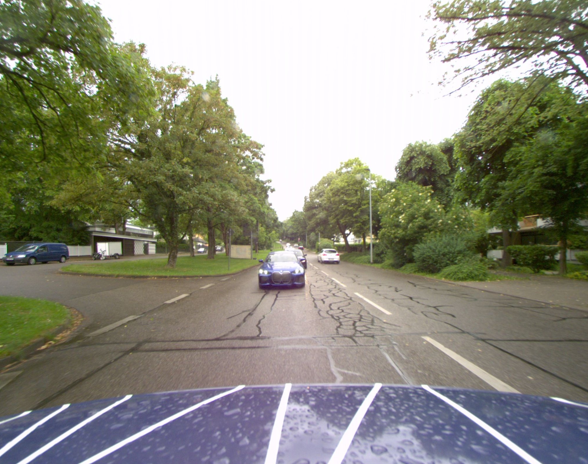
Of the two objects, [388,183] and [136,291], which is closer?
[136,291]

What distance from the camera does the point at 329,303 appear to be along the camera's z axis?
7.86 m

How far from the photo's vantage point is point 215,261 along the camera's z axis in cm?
2729

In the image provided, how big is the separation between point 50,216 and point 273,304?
3523 centimetres

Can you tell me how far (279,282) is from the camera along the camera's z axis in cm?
959

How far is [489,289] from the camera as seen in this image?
1042cm

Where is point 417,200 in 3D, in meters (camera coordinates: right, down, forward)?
(7.75, -1.92, 17.06)

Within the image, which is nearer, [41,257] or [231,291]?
[231,291]

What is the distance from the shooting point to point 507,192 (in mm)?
13774

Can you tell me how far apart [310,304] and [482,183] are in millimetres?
14990

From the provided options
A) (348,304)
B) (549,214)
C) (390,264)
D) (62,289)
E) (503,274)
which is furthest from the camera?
(390,264)

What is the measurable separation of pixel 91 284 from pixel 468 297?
15015 mm

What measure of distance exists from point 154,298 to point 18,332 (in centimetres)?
408

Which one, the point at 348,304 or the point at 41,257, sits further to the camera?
the point at 41,257

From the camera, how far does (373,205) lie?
88.0 ft

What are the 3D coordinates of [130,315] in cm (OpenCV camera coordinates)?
(-440, 226, 693)

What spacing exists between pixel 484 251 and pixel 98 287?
130ft

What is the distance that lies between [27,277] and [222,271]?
9928 mm

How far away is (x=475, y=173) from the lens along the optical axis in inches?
680

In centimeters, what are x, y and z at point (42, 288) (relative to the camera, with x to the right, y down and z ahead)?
(-987, 223, 1009)

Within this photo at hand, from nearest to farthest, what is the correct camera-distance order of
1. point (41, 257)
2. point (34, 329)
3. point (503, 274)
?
point (34, 329) → point (503, 274) → point (41, 257)

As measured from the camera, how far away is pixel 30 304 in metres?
7.04

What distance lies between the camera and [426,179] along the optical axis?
77.1 feet
